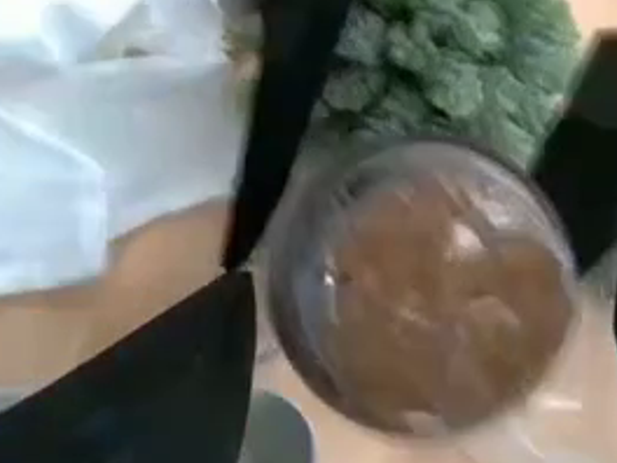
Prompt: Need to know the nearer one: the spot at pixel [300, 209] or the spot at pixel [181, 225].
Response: the spot at pixel [300, 209]

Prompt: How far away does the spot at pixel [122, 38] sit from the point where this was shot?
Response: 31.8 cm

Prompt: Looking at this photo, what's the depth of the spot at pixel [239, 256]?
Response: 13.5 cm

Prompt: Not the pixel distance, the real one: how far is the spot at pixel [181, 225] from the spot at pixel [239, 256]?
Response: 23.7 cm

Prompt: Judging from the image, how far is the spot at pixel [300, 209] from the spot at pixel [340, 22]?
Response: 3.8 cm

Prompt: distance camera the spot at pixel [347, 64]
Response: 28.8 cm

